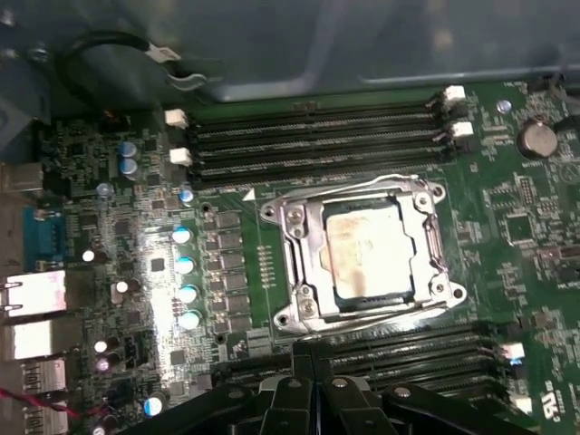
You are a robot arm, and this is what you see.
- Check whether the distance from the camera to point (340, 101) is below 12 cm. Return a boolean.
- False
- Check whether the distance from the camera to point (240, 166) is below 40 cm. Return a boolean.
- True
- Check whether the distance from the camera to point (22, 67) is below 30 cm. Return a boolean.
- True
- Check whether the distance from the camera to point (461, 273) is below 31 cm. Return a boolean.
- True
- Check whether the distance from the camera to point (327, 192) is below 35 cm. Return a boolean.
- True
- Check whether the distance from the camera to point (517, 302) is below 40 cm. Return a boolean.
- True
